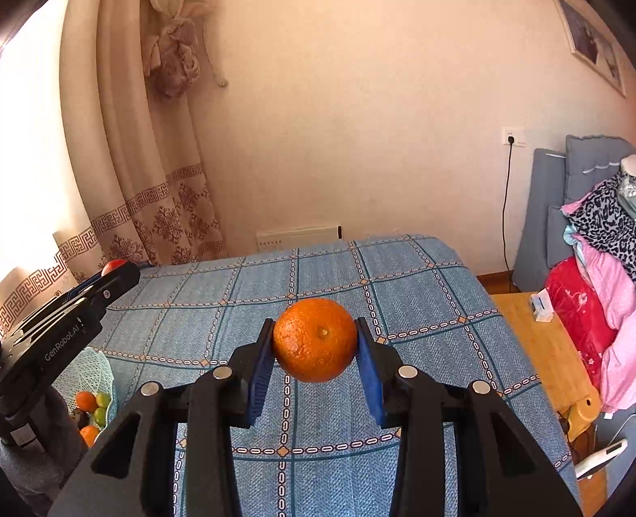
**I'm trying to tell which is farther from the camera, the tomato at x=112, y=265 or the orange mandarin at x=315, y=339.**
The tomato

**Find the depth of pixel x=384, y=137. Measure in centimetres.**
95.0 centimetres

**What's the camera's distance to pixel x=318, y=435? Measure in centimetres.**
21.9 centimetres

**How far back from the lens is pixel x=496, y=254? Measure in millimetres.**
1210 millimetres

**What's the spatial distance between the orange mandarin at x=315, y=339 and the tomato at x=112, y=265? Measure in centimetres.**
16.1 centimetres

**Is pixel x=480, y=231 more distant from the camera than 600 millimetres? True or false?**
True

